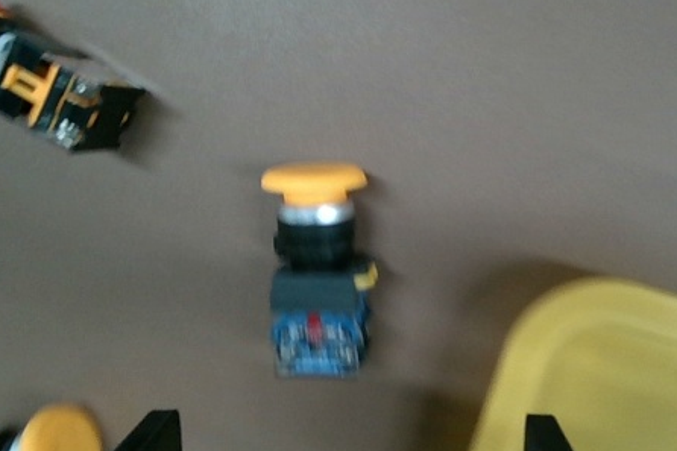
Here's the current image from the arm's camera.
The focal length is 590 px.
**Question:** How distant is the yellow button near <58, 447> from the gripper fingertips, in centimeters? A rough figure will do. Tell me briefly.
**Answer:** Something like 16 cm.

